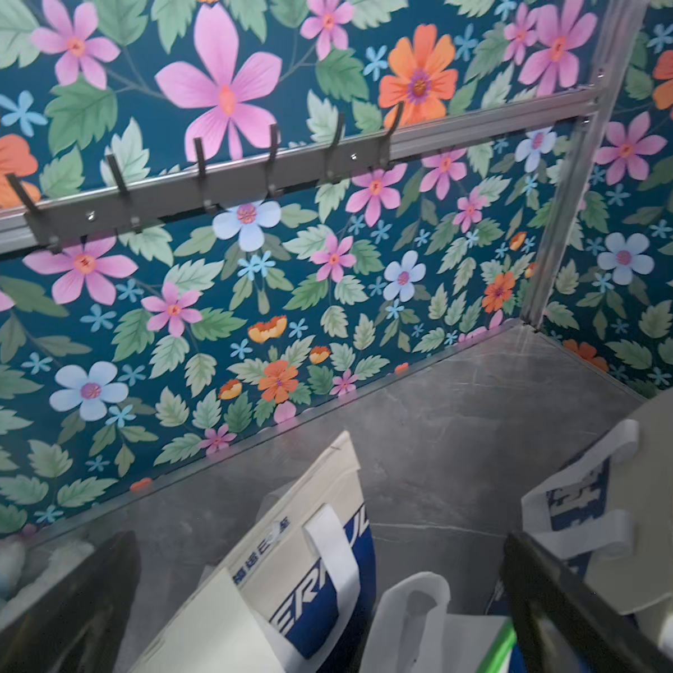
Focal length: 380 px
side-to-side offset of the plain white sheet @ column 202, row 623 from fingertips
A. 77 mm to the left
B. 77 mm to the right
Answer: A
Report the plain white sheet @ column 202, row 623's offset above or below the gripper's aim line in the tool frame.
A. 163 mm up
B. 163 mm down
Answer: B
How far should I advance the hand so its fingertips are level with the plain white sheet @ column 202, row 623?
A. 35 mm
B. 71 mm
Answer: B
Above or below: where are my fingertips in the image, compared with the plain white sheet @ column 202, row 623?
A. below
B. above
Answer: B
